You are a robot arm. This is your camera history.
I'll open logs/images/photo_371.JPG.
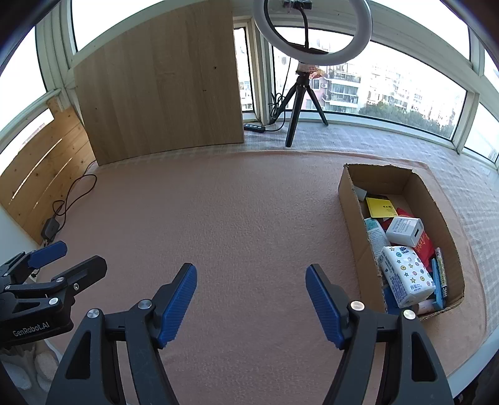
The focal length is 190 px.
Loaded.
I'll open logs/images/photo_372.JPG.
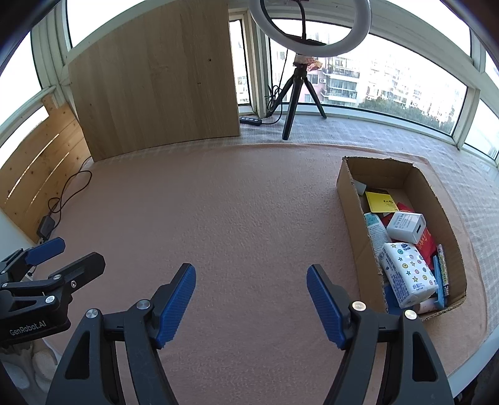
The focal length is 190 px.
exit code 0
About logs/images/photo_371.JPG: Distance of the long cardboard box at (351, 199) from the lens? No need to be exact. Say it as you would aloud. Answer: twenty-six centimetres
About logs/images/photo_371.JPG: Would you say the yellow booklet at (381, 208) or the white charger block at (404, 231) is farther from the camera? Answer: the yellow booklet
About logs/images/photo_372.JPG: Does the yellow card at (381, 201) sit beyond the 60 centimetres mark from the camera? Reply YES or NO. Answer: NO
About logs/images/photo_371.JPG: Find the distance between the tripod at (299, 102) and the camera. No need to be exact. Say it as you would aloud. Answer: forty centimetres
